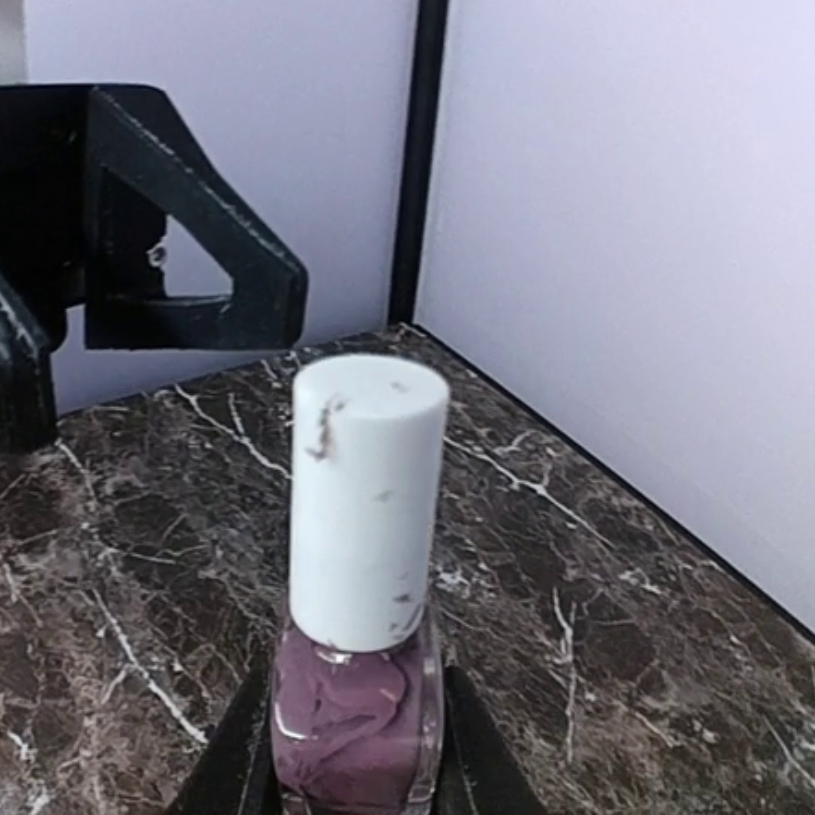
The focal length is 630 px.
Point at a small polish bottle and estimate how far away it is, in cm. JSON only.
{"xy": [359, 668], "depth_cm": 6.7}
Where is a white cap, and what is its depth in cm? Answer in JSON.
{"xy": [372, 413], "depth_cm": 5.8}
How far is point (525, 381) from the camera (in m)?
0.786
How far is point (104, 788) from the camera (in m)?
0.343
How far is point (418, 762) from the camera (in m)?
0.062
